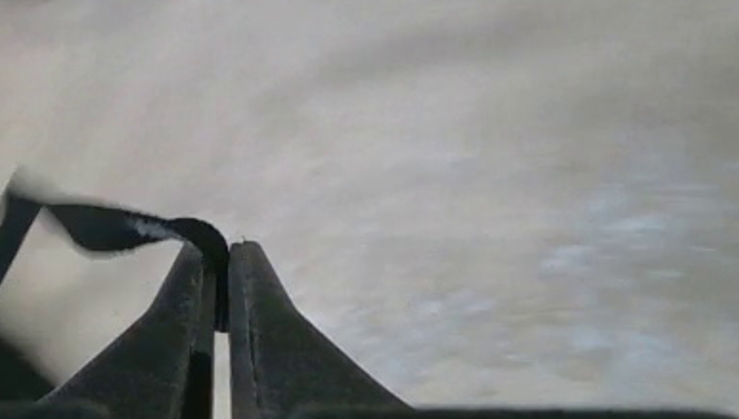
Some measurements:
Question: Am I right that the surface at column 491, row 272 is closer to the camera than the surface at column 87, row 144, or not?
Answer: Yes

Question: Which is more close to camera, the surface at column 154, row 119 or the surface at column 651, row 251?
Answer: The surface at column 651, row 251

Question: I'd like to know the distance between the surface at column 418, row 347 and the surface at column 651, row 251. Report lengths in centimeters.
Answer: 6.7 centimeters

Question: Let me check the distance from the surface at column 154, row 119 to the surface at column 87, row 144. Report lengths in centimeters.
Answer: 3.0 centimeters

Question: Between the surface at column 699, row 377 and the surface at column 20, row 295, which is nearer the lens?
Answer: The surface at column 699, row 377

